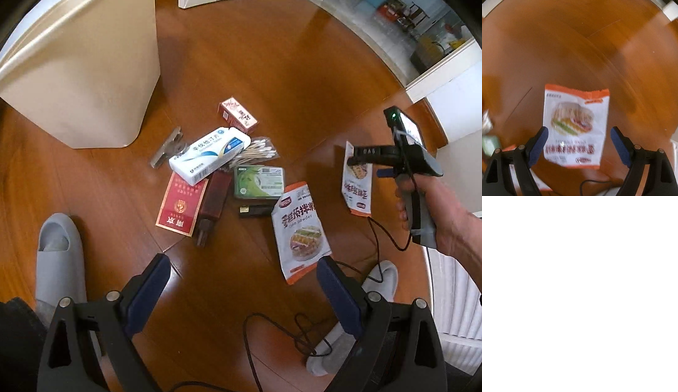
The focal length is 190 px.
Q: Q: distance between the metal clip near (167, 146) and point (312, 185) (m)? Number only.
A: 0.276
Q: Which sits in front relative to the camera, point (191, 291) or point (340, 250)?
A: point (191, 291)
Q: Please identify which of point (184, 358) and point (302, 155) is nearest the camera.
A: point (184, 358)
Q: Who's farther from the camera here, point (299, 307) or point (312, 185)?
A: point (312, 185)
Q: Find the depth of the red carton near (182, 208). I need it in m. Number only.
A: 0.289
Q: Give me the range from the camera to the metal clip near (167, 146). I need it in m. Number only.
A: 0.295
Q: What's the distance to point (287, 270) from the camera position (m)? Number only.
A: 0.281
Q: Checking: how far is point (302, 155) from the red carton near (182, 208) (m)? Number only.
A: 0.257
